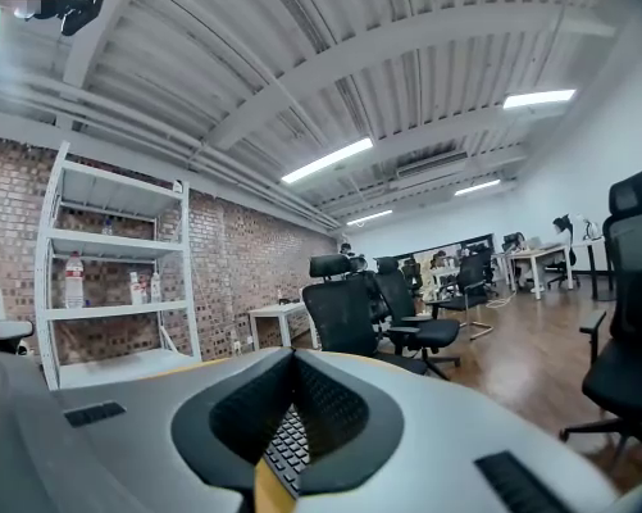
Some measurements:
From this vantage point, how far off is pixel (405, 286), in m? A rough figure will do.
1.80m
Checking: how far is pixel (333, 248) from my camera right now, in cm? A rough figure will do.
518cm
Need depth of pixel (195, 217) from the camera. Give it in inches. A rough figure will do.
74in
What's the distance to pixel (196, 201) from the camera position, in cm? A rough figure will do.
191cm
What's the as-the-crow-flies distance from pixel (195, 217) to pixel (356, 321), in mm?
1961mm
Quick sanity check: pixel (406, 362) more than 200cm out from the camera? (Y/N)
N
